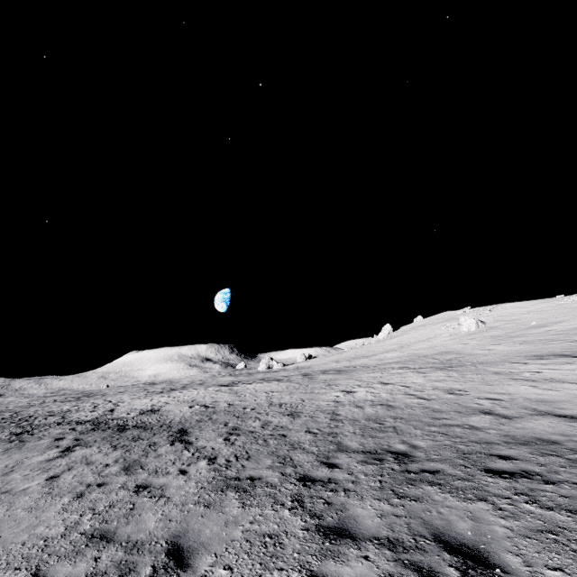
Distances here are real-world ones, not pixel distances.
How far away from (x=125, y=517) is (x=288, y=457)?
165 inches

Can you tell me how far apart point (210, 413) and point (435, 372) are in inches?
645

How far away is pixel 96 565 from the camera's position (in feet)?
14.2

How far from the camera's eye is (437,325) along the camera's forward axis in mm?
55500

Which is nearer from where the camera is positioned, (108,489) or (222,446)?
(108,489)

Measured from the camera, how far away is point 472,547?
398 centimetres

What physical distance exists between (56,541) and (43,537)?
0.40 metres

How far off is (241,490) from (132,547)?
232 cm

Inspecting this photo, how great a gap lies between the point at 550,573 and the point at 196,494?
6.15 meters

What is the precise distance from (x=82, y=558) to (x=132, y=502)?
6.27ft

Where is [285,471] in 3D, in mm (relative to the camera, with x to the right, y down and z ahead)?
(-80, 4655, 7320)

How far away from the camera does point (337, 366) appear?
42.1 meters

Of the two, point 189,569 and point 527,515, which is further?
point 527,515

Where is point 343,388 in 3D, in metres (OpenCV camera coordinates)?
(4.01, 7.20, 20.86)

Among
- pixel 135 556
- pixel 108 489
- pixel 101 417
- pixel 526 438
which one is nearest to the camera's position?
pixel 135 556

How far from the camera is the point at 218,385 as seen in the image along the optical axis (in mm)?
37875

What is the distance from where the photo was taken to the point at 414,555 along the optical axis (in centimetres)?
393

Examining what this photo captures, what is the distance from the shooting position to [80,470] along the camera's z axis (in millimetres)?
9008

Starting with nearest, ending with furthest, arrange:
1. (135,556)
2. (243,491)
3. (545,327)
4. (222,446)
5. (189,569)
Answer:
1. (189,569)
2. (135,556)
3. (243,491)
4. (222,446)
5. (545,327)

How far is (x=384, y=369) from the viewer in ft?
93.0

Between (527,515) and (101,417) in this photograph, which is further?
(101,417)

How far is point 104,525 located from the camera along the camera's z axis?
5512 mm

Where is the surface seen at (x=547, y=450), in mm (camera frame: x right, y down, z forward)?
(6377, 3981, 7098)
